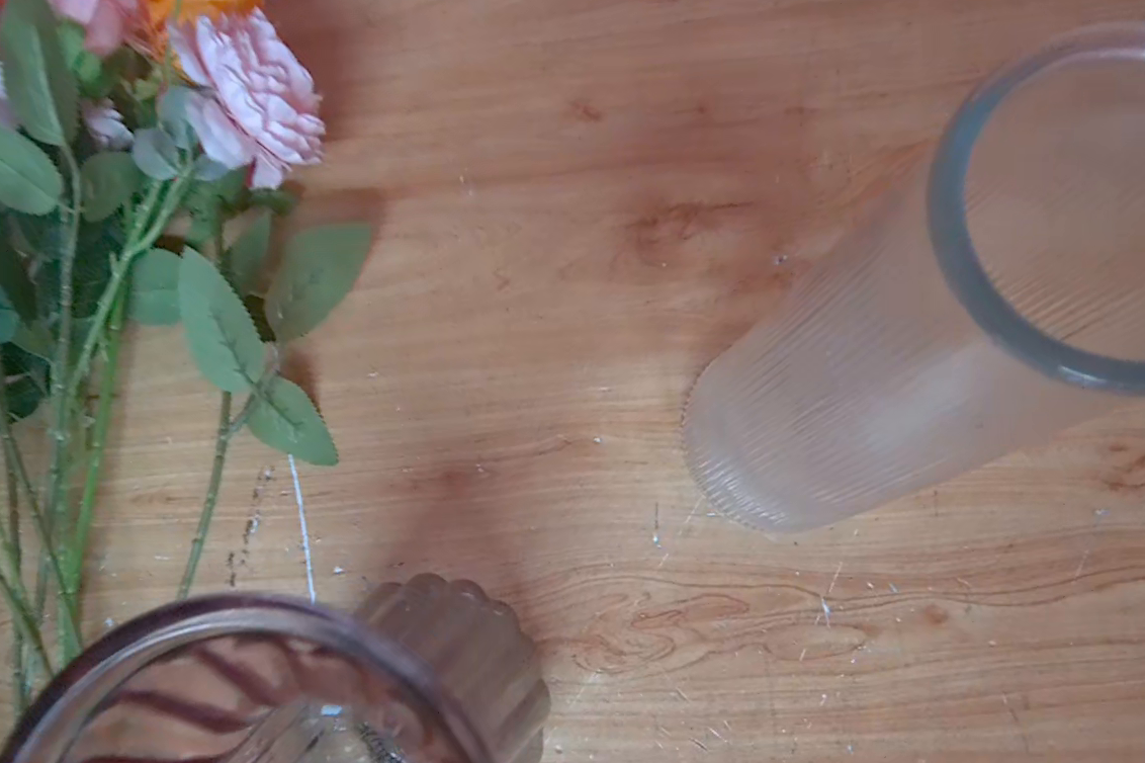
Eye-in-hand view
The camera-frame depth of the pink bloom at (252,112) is 0.284 metres.
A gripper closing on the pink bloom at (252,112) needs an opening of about 0.054 metres.
